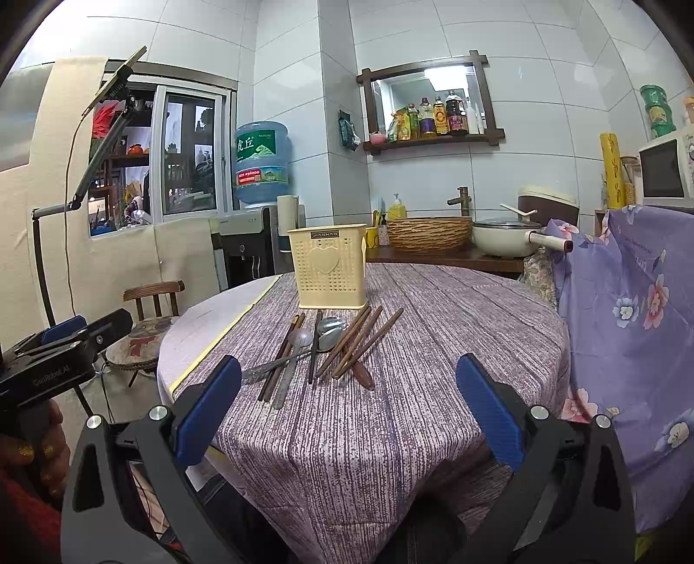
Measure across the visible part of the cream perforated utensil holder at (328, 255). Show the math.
Physical size ~ 13.4 cm
Edge pixels: (294, 266), (364, 266)
Size in the image = 364 - 294 = 70 px
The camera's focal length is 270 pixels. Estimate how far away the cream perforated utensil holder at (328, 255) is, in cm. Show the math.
Depth = focal length * physical size / size in the image = 270 * 13.4 / 70 = 51.7 cm
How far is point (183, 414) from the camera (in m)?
0.065
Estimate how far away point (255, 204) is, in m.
1.130
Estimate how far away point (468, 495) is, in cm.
21.7
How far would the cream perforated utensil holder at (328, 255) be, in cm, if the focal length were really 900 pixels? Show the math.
Depth = focal length * physical size / size in the image = 900 * 13.4 / 70 = 172.3 cm
